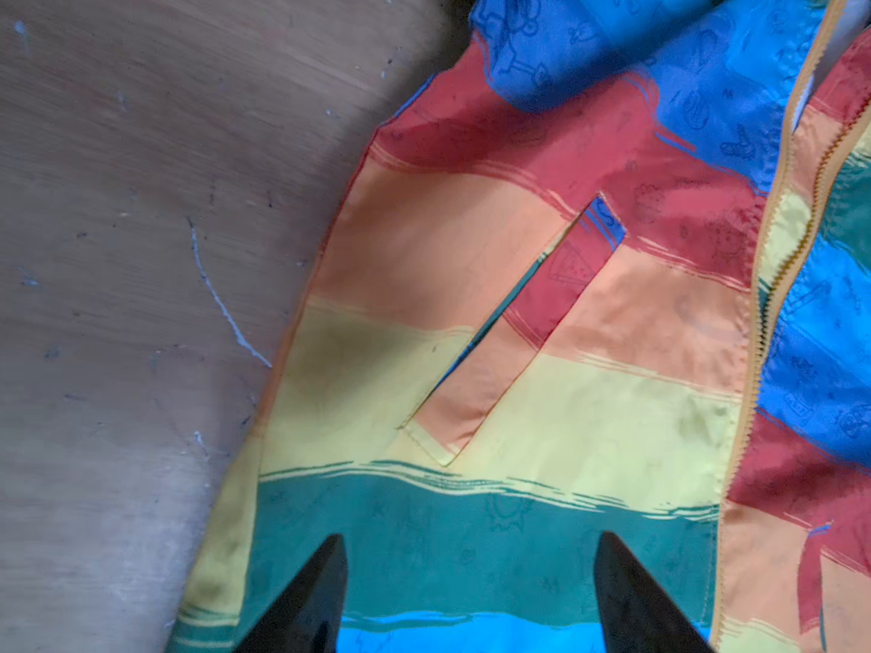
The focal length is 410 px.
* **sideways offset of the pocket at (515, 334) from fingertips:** Right 27 millimetres.
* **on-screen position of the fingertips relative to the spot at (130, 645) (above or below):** Above.
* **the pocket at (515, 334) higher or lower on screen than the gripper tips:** Higher.
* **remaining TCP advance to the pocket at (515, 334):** 93 millimetres.
